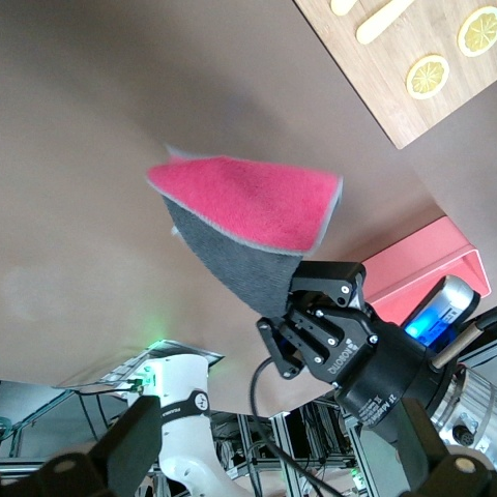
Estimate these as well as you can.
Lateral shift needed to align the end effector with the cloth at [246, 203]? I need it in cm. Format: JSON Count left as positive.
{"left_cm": 4.0}
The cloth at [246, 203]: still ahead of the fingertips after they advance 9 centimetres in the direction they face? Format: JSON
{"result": true}
